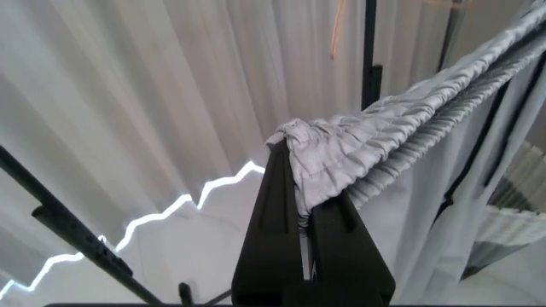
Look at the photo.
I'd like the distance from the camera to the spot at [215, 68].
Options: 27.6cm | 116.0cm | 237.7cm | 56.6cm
116.0cm
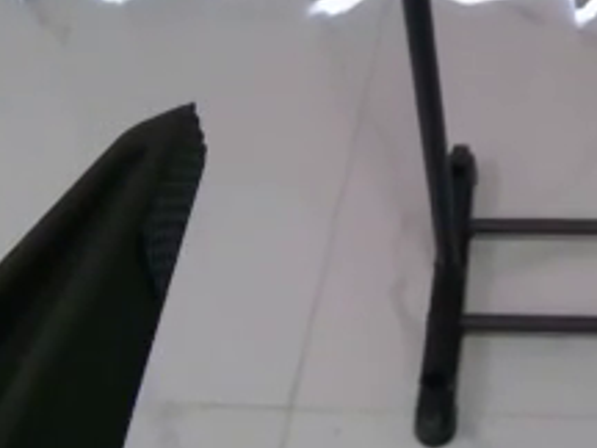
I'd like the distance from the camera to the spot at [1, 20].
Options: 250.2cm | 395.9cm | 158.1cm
158.1cm
